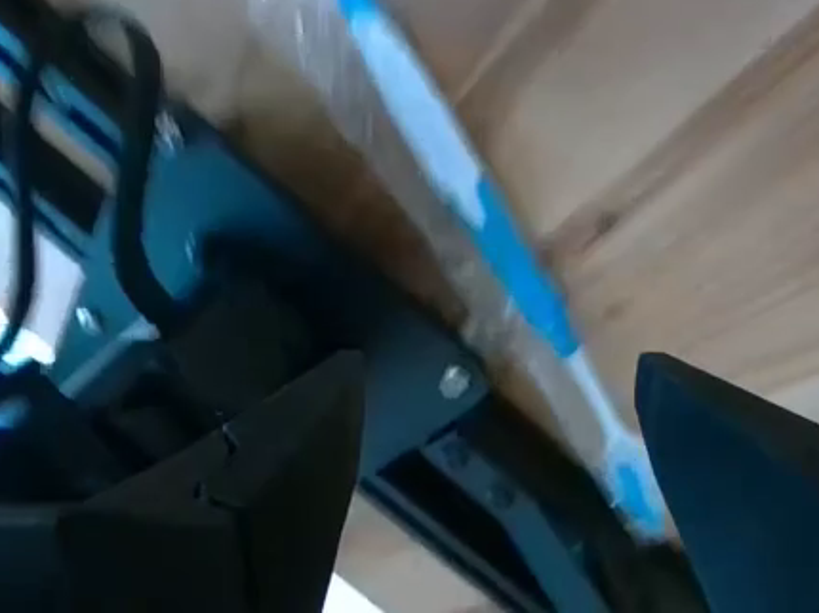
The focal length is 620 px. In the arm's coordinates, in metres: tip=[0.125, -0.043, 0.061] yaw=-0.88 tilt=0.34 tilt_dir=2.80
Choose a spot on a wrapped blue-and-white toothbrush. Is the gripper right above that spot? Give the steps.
Wrapped blue-and-white toothbrush: at (475, 214)
Where the gripper would land: (551, 232)
Gap right in the picture ≈ -0.020 m
Gap up in the picture ≈ 0.004 m
Picture right, in the arm's axes = (cos(yaw), sin(yaw)) = (cos(-0.88), sin(-0.88)) = (0.637, -0.771)
Picture up, in the arm's axes = (-sin(yaw), cos(yaw)) = (0.771, 0.637)
Move = gap right · picture right + gap up · picture up = -0.020 · (0.637, -0.771) + 0.004 · (0.771, 0.637) = (-0.010, 0.018) m
Target = tip + move = (0.125, -0.043) + (-0.010, 0.018) = (0.115, -0.025) m
Distance to move = √((-0.010)² + 0.018²) = 0.021 m
Lined up (within 0.02 m)? 0.021 ≥ 0.02, so no
